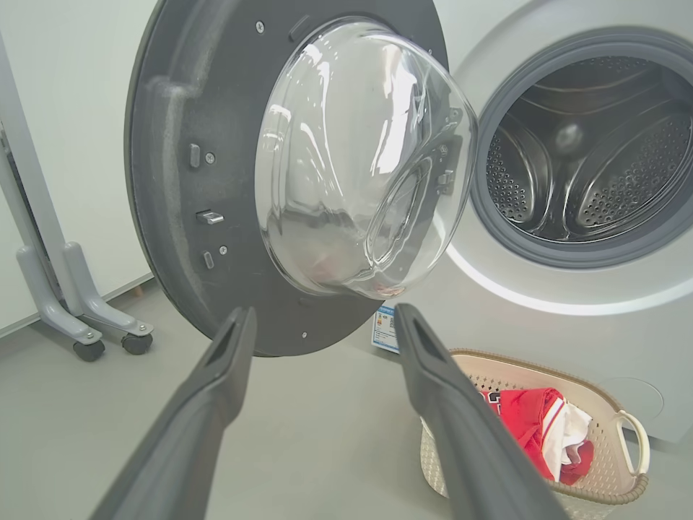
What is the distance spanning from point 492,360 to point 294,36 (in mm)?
597

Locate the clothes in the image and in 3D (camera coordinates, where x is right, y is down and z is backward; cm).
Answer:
(538, 422), at (29.5, 24.9, -54.6)

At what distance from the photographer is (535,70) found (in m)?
0.514

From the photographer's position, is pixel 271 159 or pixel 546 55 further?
pixel 546 55

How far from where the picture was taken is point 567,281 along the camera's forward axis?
0.620 metres

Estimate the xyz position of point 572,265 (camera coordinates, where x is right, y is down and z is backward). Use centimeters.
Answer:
(38.2, 1.0, -62.0)

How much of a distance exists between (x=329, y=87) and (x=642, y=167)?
523 mm

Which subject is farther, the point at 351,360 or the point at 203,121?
the point at 351,360

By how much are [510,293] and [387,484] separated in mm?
393

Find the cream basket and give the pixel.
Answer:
(629, 448)

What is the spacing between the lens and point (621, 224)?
56.0cm

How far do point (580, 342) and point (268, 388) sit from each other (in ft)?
1.866

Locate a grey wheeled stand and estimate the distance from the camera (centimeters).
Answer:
[65, 296], 64.1 centimeters

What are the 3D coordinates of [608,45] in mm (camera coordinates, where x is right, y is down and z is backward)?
(340, -278, -477)

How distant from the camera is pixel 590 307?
621mm

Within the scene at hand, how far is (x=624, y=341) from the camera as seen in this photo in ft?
2.044

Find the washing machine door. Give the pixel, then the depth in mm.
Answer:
[196,181], 226 mm

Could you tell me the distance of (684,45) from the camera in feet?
1.490

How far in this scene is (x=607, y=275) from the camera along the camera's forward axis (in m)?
0.591

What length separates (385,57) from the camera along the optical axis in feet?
0.924

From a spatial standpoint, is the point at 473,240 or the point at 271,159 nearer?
the point at 271,159
